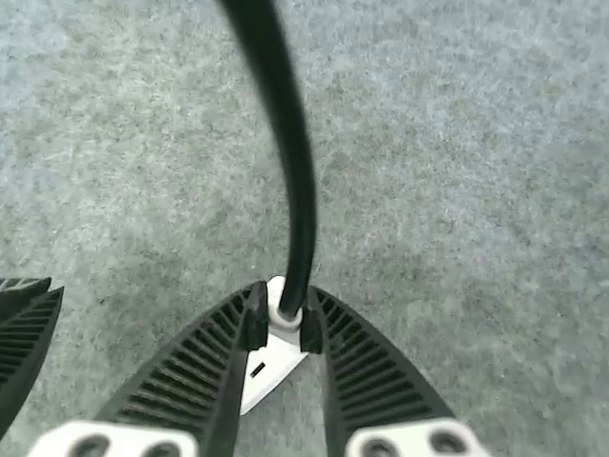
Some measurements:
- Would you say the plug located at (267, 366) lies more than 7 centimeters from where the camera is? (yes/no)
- Yes
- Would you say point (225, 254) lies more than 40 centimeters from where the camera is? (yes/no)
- No
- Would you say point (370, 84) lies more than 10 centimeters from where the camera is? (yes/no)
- Yes
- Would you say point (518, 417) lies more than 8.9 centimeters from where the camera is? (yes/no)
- Yes
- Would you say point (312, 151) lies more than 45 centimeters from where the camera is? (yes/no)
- No
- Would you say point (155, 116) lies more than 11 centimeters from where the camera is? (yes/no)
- Yes
